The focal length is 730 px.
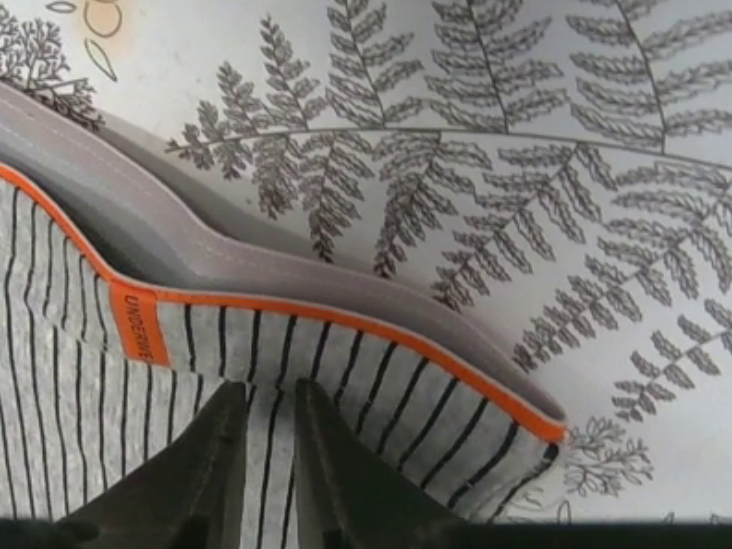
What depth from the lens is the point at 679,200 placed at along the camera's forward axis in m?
0.127

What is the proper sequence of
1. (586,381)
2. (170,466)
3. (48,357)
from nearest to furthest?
(170,466) < (586,381) < (48,357)

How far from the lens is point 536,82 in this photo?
12.5 cm

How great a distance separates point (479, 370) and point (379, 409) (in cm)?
2.3

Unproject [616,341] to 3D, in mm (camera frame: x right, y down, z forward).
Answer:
(45, 12, 138)

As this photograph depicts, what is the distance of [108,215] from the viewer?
14.3cm

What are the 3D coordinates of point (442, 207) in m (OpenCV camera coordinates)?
(0.014, -0.012, 0.137)

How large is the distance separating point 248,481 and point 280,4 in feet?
0.333

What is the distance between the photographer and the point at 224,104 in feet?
0.456

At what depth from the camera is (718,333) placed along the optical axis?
134 mm

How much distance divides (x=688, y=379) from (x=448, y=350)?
0.043 m

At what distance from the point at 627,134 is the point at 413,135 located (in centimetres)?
3.5

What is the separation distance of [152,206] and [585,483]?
4.05 inches

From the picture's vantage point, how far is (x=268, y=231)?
0.146 metres

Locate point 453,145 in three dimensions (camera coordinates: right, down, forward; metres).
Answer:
(0.015, -0.023, 0.132)

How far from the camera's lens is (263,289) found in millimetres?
137

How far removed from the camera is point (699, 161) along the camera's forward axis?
0.408 ft

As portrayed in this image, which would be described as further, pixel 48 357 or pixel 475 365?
pixel 48 357

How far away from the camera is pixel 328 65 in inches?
5.19

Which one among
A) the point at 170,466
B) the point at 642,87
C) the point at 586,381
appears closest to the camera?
the point at 170,466

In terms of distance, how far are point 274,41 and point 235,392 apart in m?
0.064
